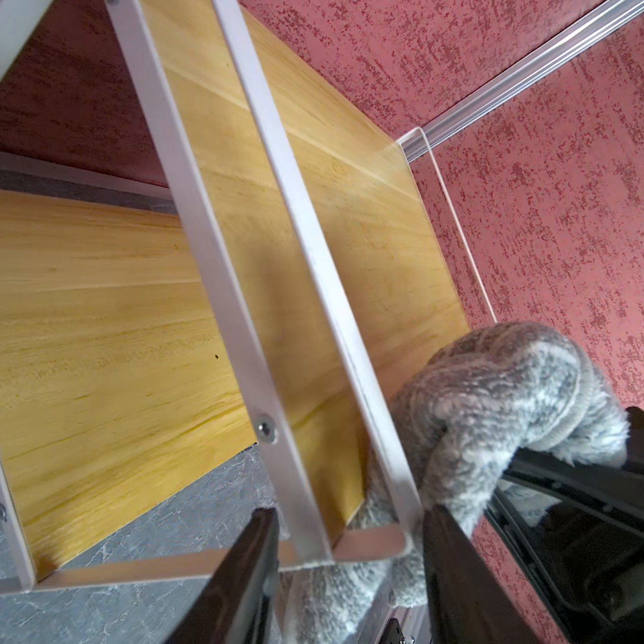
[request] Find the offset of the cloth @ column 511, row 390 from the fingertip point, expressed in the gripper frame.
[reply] 0.045 meters to the right / 0.025 meters up / 0.020 meters forward.
